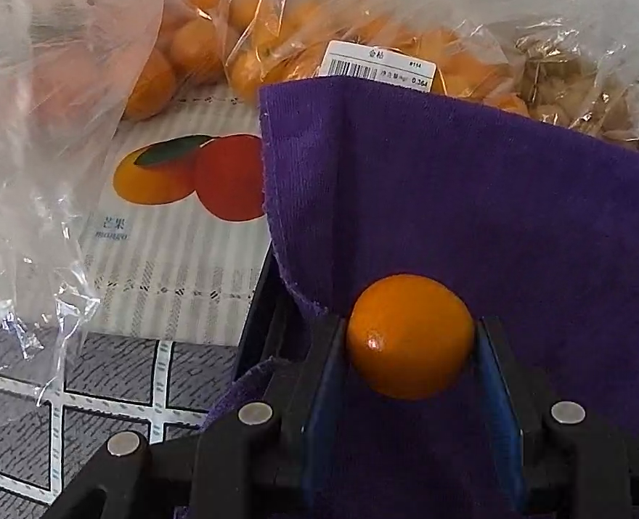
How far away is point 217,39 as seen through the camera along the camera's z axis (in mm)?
226

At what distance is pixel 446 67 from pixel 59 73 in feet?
0.60

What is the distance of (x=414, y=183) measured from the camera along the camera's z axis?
19.0 cm

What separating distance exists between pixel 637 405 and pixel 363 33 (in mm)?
220

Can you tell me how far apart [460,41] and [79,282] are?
0.665 ft

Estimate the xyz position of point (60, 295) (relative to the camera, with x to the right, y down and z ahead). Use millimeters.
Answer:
(-90, 14, 135)

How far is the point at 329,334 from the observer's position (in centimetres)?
11.0

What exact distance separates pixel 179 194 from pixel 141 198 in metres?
0.02

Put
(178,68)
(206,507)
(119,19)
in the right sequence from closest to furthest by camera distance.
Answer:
(206,507), (119,19), (178,68)

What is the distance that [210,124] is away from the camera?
0.23 meters

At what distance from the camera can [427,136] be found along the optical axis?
0.610ft

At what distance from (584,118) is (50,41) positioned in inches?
10.78

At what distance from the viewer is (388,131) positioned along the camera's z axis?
186 millimetres

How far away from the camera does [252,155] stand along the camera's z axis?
21.5 cm

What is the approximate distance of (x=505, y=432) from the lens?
7.8 centimetres

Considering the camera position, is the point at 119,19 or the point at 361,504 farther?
the point at 119,19

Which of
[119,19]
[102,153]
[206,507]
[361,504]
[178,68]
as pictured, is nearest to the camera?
[206,507]

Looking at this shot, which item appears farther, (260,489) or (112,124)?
(112,124)

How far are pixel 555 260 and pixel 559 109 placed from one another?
90mm

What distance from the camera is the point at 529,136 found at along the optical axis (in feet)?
0.59

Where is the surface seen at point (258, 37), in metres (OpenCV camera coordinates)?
(-0.036, -0.113, 0.211)

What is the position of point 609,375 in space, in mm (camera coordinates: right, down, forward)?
(116, 52, 152)

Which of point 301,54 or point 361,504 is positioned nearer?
point 361,504
